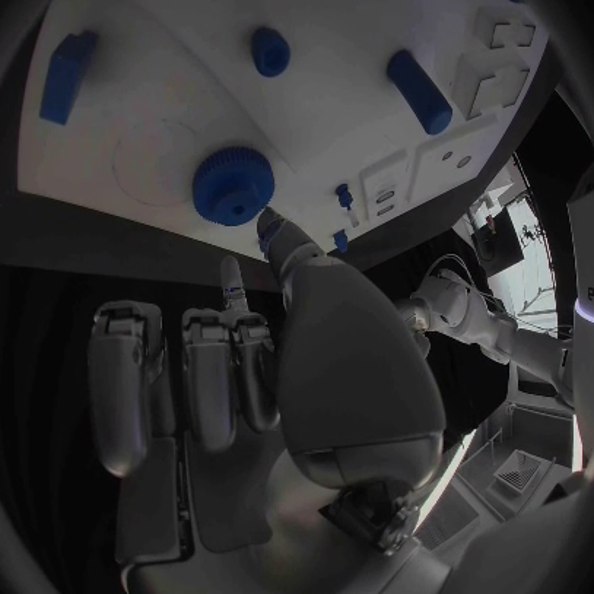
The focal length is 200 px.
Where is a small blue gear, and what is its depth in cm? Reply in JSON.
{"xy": [234, 184], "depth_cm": 11.4}
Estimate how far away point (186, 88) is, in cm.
6.6
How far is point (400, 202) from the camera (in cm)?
23.5
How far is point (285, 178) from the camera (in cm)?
15.1
